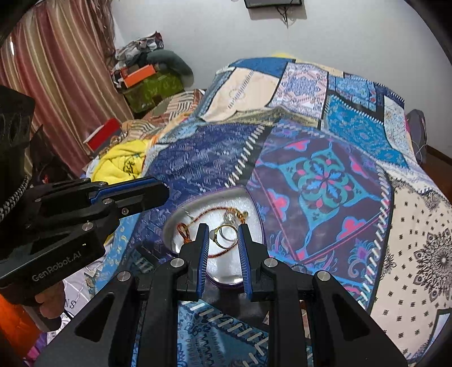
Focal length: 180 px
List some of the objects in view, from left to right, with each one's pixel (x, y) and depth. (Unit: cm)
- red box: [96, 141], 93.9 cm
- yellow cloth: [123, 162], 45.7 cm
- orange box: [135, 77], 114.4 cm
- green storage trunk: [145, 95], 131.3 cm
- silver metal tray: [225, 269], 14.0 cm

